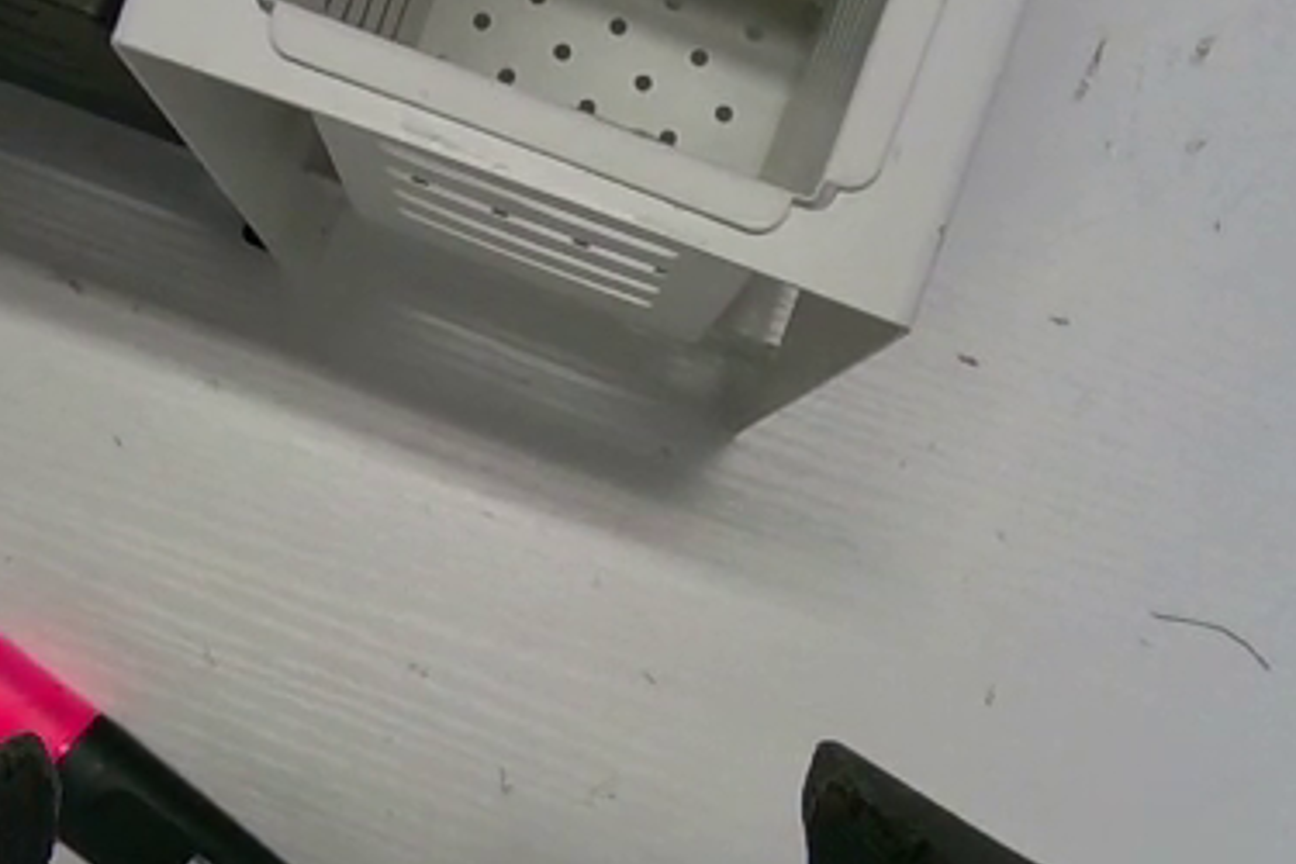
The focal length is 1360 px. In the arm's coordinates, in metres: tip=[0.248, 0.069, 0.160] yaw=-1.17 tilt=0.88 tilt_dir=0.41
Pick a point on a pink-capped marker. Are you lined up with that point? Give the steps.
Pink-capped marker: at (119, 806)
Where the gripper would land if lowered vertically: (463, 687)
Error right in the picture ≈ -0.071 m
Error up in the picture ≈ -0.025 m
Picture right, in the arm's axes = (cos(yaw), sin(yaw)) = (cos(-1.17), sin(-1.17)) = (0.390, -0.921)
Picture up, in the arm's axes = (-sin(yaw), cos(yaw)) = (0.921, 0.390)
Move = error right * picture right + error up * picture up = -0.071 * (0.390, -0.921) + (-0.025) * (0.921, 0.390) = (-0.051, 0.056) m
New position = tip + move = (0.248, 0.069) + (-0.051, 0.056) = (0.197, 0.125) m
Length of the move = sqrt((-0.051)^2 + 0.056^2) = 0.076 m
Lined up (within 0.02 m)? 0.076 >= 0.02, so no
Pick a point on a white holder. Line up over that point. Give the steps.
White holder: at (516, 150)
Where the gripper would land if lowered vertically: (463, 687)
Error right in the picture ≈ 0.011 m
Error up in the picture ≈ 0.074 m
Picture right, in the arm's axes = (cos(yaw), sin(yaw)) = (cos(-1.17), sin(-1.17)) = (0.390, -0.921)
Picture up, in the arm's axes = (-sin(yaw), cos(yaw)) = (0.921, 0.390)
Move = error right * picture right + error up * picture up = 0.011 * (0.390, -0.921) + 0.074 * (0.921, 0.390) = (0.072, 0.019) m
New position = tip + move = (0.248, 0.069) + (0.072, 0.019) = (0.320, 0.088) m
Length of the move = sqrt(0.072^2 + 0.019^2) = 0.074 m
Lined up before the move (within 0.02 m)? 0.074 >= 0.02, so no
